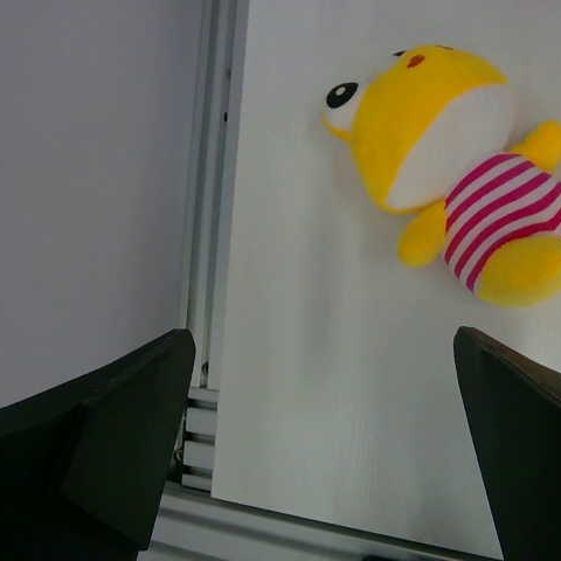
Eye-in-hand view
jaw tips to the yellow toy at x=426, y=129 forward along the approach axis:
15.0 centimetres
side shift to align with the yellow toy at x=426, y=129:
5.8 centimetres right
